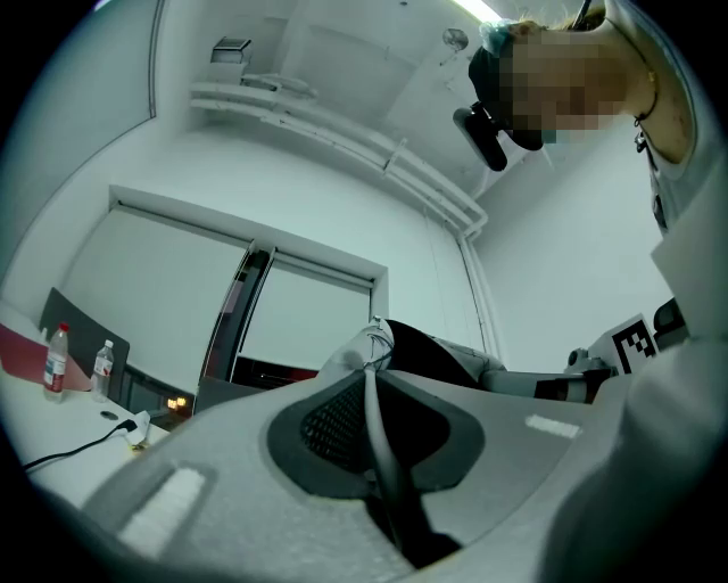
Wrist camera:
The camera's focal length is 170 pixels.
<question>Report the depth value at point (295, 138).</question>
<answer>4.3 feet</answer>
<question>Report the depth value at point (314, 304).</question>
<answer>3.2 feet</answer>
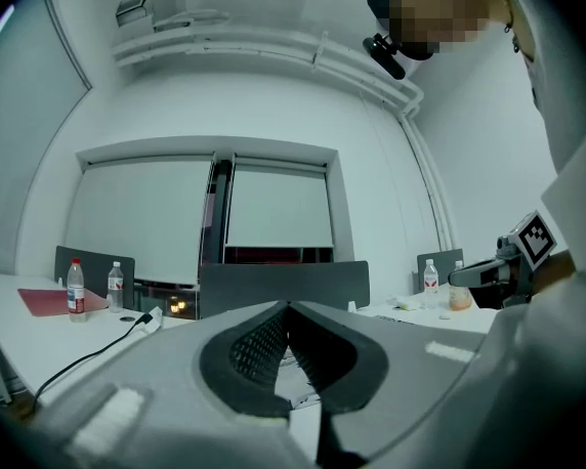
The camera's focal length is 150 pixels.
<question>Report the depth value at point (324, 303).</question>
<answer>2.2 feet</answer>
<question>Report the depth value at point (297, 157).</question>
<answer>3.4 feet</answer>
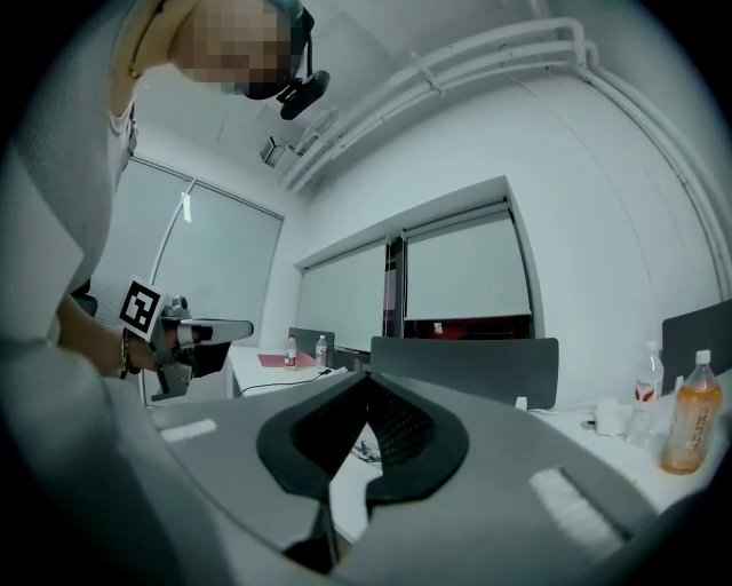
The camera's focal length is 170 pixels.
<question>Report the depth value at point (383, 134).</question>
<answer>4.7 feet</answer>
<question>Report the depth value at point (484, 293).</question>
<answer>2.6 feet</answer>
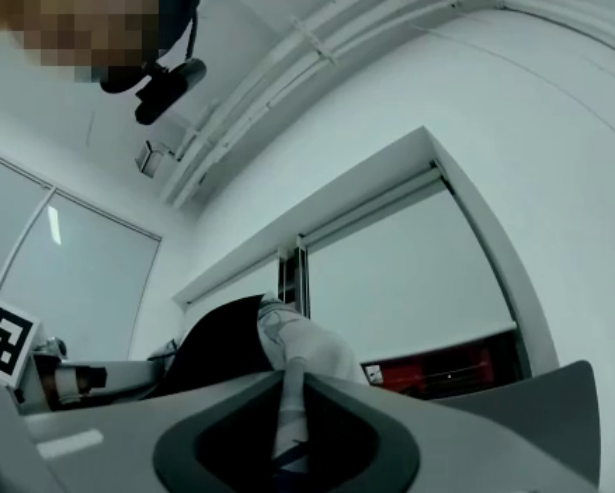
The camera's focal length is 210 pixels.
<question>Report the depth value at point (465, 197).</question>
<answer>2.0 feet</answer>
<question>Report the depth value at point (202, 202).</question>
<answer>7.9 feet</answer>
